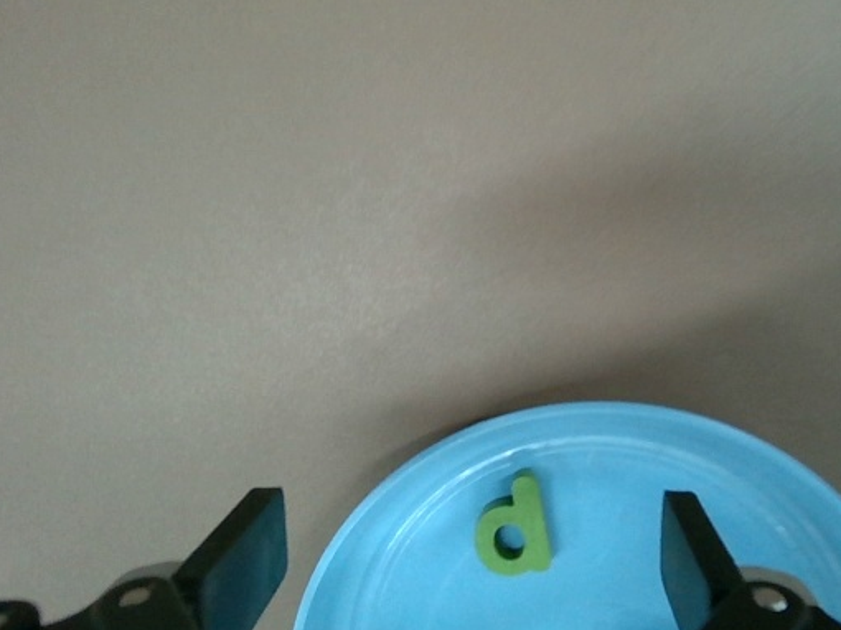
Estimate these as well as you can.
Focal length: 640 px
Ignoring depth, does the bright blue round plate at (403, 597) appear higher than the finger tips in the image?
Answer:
No.
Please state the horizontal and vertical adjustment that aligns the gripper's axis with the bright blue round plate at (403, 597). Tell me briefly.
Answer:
The gripper should go 28 mm left and 50 mm down.
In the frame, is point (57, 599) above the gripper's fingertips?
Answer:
No.
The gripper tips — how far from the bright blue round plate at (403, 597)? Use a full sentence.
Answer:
The distance separating the bright blue round plate at (403, 597) from the fingertips is 76 mm.
